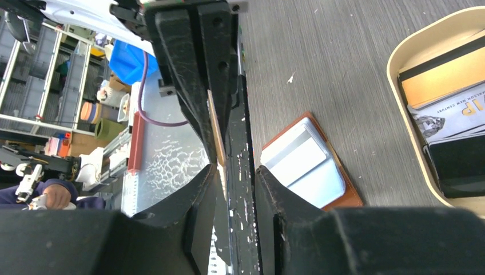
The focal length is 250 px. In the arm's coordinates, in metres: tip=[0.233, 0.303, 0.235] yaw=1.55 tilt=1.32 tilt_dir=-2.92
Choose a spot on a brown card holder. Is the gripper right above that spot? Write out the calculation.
Brown card holder: pixel (349, 200)
Spot straight below the gripper: (355, 199)
Gap right in the picture ≈ -0.007 m
Gap up in the picture ≈ -0.002 m
Picture right, in the arm's axes = (cos(yaw), sin(yaw)) = (cos(1.55), sin(1.55)) = (0.021, 1.000)
Picture up, in the arm's axes = (-sin(yaw), cos(yaw)) = (-1.000, 0.021)
Move = gap right · picture right + gap up · picture up = -0.007 · (0.021, 1.000) + (-0.002) · (-1.000, 0.021) = (0.002, -0.007) m
Target = tip + move = (0.233, 0.303) + (0.002, -0.007) = (0.235, 0.296) m
Length of the move = √(0.002² + (-0.007)²) = 0.007 m
Lined up (within 0.02 m)? 0.007 < 0.02, so yes
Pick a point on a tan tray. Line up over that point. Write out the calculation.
Tan tray: pixel (423, 46)
Spot straight below the gripper: (355, 199)
Gap right in the picture ≈ 0.104 m
Gap up in the picture ≈ 0.152 m
Picture right, in the arm's axes = (cos(yaw), sin(yaw)) = (cos(1.55), sin(1.55)) = (0.021, 1.000)
Picture up, in the arm's axes = (-sin(yaw), cos(yaw)) = (-1.000, 0.021)
Move = gap right · picture right + gap up · picture up = 0.104 · (0.021, 1.000) + 0.152 · (-1.000, 0.021) = (-0.150, 0.107) m
Target = tip + move = (0.233, 0.303) + (-0.150, 0.107) = (0.083, 0.410) m
Length of the move = √((-0.150)² + 0.107²) = 0.184 m
Already lined up (within 0.02 m)? 0.184 ≥ 0.02, so no
